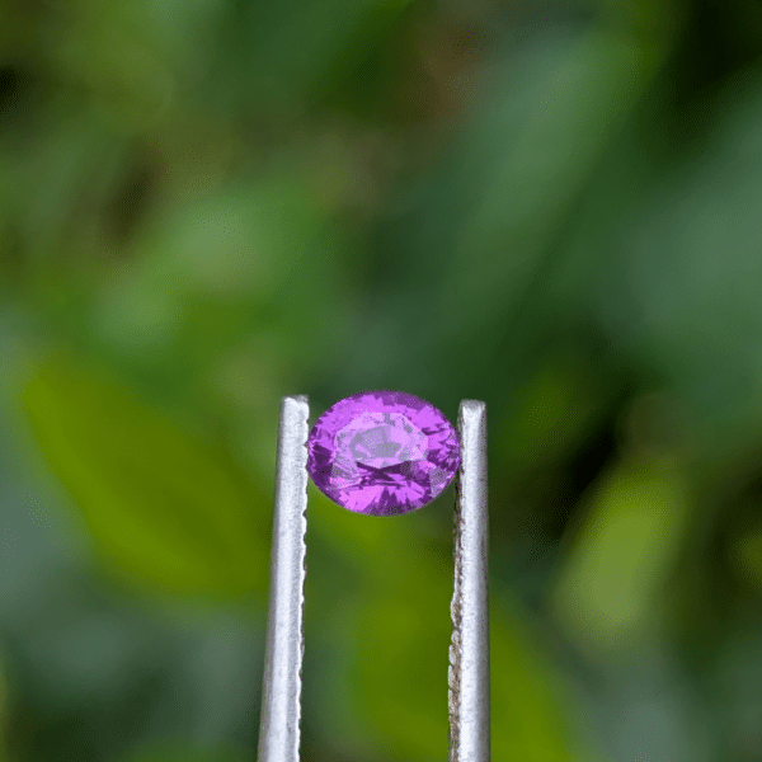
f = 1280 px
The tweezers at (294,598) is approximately 0.8 cm in width.
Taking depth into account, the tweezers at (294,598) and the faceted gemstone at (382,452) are 0.7 cm apart.
